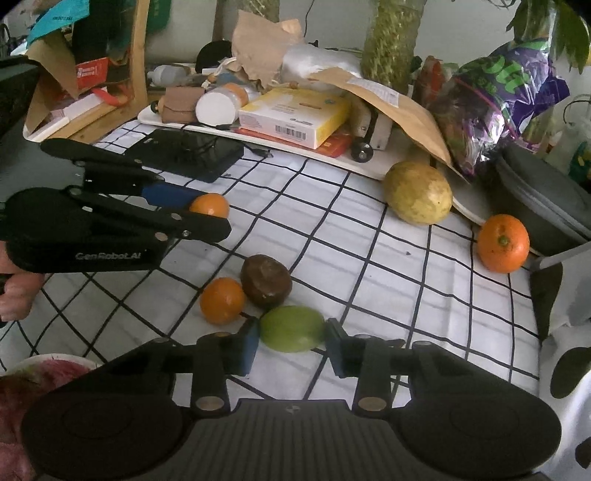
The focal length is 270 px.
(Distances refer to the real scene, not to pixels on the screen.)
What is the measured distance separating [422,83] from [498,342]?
0.632m

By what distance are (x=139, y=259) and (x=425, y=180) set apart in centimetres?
21.0

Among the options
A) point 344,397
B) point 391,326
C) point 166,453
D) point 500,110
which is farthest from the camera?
point 500,110

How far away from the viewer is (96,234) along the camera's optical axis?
101 millimetres

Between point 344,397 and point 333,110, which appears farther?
point 333,110

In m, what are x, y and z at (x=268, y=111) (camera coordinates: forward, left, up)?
(0.295, 0.029, 0.173)

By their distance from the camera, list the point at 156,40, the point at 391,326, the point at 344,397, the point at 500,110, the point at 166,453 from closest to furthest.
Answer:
the point at 166,453
the point at 344,397
the point at 391,326
the point at 500,110
the point at 156,40

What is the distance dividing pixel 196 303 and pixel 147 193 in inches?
3.23

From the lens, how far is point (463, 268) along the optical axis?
0.666 feet

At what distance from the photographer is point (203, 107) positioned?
0.947ft

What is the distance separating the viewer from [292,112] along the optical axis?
0.292 m

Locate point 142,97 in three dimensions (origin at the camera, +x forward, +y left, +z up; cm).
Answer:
(63.7, 44.9, 47.9)

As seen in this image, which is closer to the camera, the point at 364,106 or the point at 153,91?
the point at 364,106

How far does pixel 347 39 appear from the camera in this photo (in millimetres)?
658

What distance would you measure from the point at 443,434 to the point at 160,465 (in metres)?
0.054

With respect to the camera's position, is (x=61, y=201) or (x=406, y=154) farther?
(x=406, y=154)

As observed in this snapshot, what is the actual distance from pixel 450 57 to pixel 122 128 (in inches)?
32.74

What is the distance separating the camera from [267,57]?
305mm

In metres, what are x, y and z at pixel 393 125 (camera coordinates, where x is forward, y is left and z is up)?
(0.285, -0.118, 0.156)

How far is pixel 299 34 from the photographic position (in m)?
0.358

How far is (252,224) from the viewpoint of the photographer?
22.2cm

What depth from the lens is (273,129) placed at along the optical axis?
29.6cm

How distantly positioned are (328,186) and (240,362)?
0.660ft
